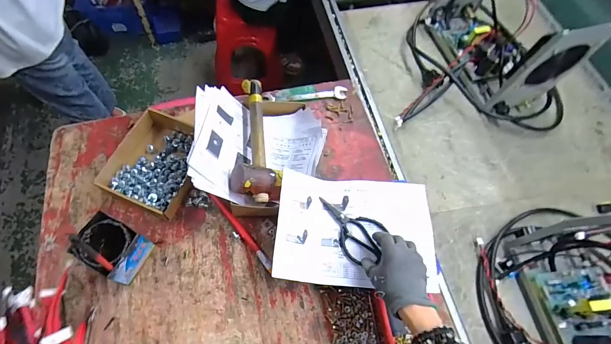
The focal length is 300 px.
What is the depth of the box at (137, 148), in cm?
69.6
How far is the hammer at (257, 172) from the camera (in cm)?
65.0
